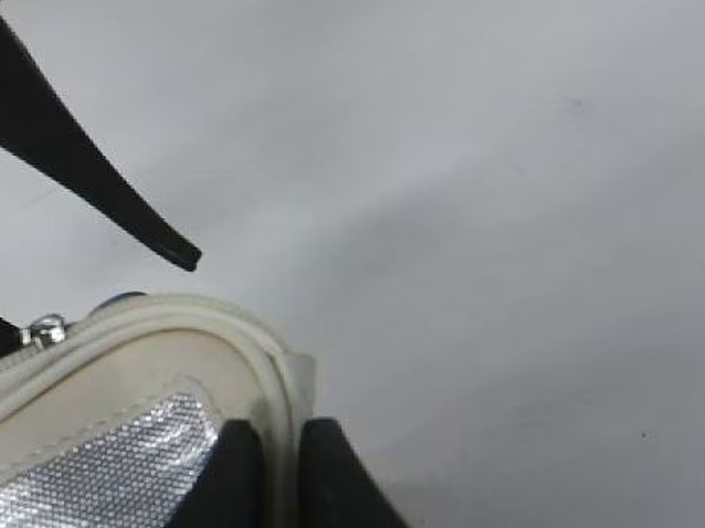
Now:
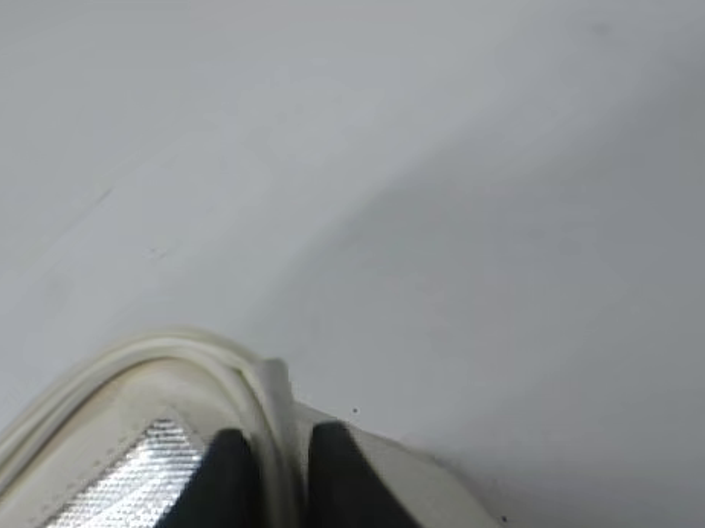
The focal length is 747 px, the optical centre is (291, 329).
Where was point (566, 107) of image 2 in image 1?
[554, 159]
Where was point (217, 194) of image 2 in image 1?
[195, 186]
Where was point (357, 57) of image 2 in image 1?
[356, 75]
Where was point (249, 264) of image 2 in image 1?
[219, 261]
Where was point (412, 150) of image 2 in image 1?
[400, 175]
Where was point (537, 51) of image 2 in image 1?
[533, 101]
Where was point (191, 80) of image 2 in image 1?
[183, 68]
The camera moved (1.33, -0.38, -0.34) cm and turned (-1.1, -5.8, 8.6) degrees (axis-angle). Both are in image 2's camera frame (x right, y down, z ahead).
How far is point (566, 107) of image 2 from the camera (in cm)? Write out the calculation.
Same point in image 1: (554, 159)
Lens distortion: small
Without the rotation = (554, 159) rotated by (1.1, 5.8, -8.6) degrees = (612, 92)
Disparity in x = 612 - 566 = 46 px
Pixels from centre = 612 - 291 = 321 px
Depth = (focal length · move right - pixels from centre · move ahead) / disparity = (747 · 1.33 - 321 · (-0.34)) / 46 = (993.51 - (-109.14)) / 46 = 1102.65 / 46 = 24.0 cm
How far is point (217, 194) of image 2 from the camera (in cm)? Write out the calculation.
Same point in image 1: (195, 186)
Lens distortion: small
Without the rotation = (195, 186) rotated by (1.1, 5.8, -8.6) degrees = (249, 183)
Disparity in x = 249 - 217 = 32 px
Pixels from centre = 249 - 291 = -42 px
Depth = (focal length · move right - pixels from centre · move ahead) / disparity = (747 · 1.33 - (-42) · (-0.34)) / 32 = (993.51 - 14.28) / 32 = 979.23 / 32 = 30.6 cm
